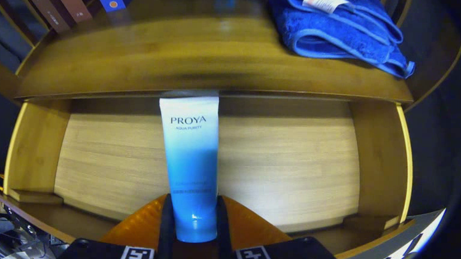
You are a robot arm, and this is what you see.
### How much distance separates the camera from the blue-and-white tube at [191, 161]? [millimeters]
122

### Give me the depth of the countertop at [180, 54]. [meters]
0.178

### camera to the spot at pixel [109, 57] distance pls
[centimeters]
17.3

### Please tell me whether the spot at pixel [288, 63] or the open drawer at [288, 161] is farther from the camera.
open drawer at [288, 161]

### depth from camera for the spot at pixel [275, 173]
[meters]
0.246

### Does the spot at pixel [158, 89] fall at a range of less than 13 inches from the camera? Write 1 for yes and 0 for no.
1

